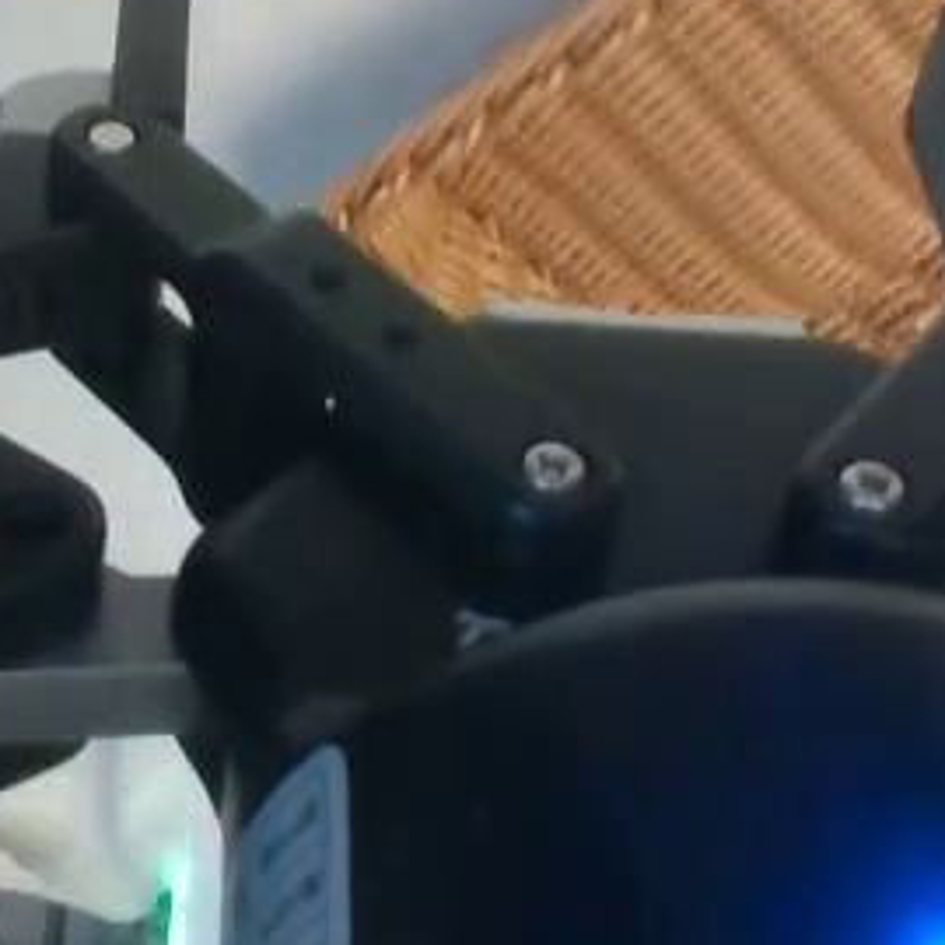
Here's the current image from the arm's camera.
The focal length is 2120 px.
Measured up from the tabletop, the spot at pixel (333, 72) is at 0 mm.
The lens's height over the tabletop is 480 mm.
